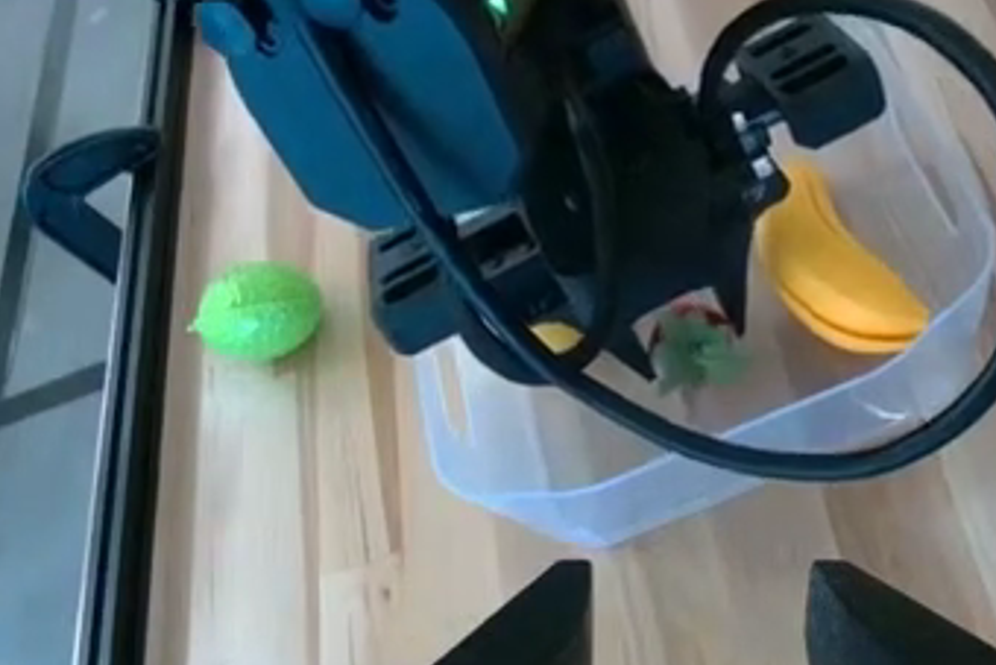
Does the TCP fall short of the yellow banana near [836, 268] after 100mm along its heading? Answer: yes
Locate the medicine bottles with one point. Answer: I can't spot any medicine bottles.
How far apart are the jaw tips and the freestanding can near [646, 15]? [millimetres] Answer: I don't see the freestanding can anywhere in the frame.
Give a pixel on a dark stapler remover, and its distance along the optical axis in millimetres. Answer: The camera can't see the dark stapler remover from here.
